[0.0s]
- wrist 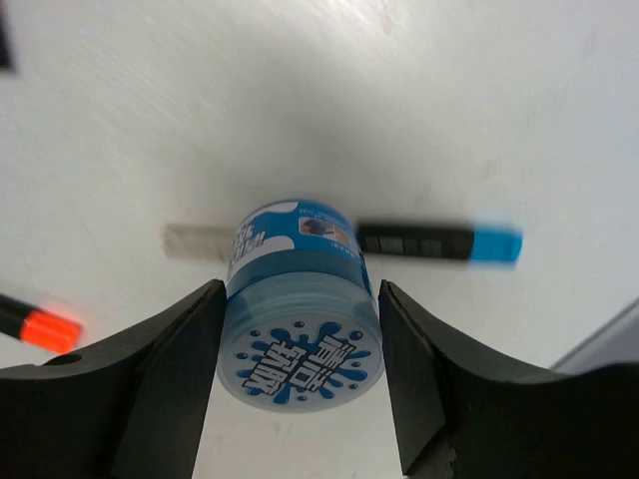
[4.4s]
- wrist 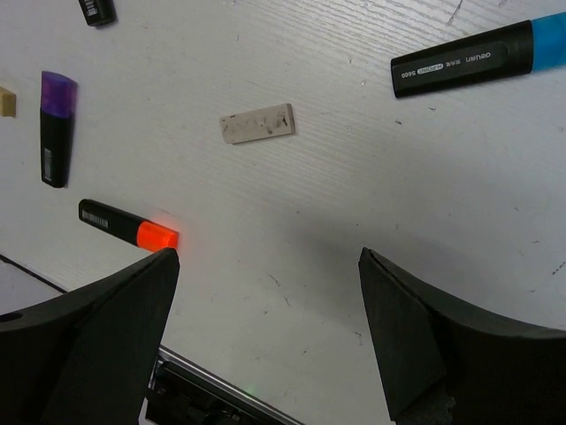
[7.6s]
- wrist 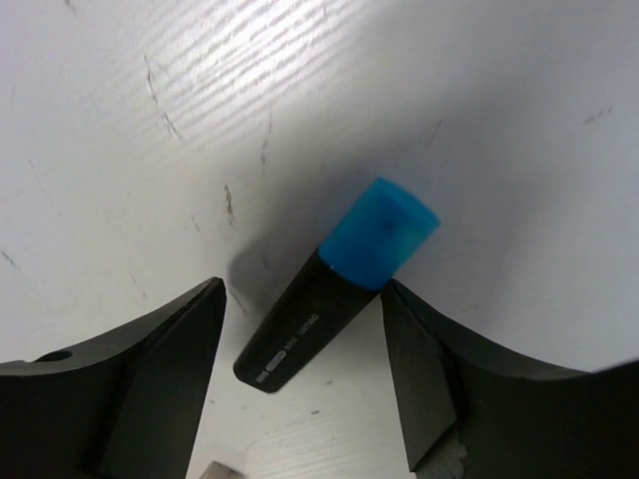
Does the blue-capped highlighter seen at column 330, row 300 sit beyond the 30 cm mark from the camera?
Nope

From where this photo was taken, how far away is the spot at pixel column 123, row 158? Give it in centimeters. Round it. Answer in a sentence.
In this image, the depth of the spot at pixel column 123, row 158 is roughly 14 cm.

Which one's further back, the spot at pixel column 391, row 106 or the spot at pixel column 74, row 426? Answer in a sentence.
Depth comparison of the spot at pixel column 391, row 106 and the spot at pixel column 74, row 426: the farther is the spot at pixel column 391, row 106.

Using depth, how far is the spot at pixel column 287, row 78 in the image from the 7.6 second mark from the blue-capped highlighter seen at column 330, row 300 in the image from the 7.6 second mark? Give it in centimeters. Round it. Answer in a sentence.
The straight-line distance between the spot at pixel column 287, row 78 in the image from the 7.6 second mark and the blue-capped highlighter seen at column 330, row 300 in the image from the 7.6 second mark is 7 cm.

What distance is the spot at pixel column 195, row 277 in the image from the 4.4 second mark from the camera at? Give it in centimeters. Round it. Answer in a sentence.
The distance between the lens and the spot at pixel column 195, row 277 in the image from the 4.4 second mark is 33 cm.

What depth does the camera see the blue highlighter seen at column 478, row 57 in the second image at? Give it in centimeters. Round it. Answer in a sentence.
The camera is separated from the blue highlighter seen at column 478, row 57 in the second image by 19 cm.

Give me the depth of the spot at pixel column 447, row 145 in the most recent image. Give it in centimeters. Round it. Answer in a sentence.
The camera is separated from the spot at pixel column 447, row 145 in the most recent image by 12 cm.

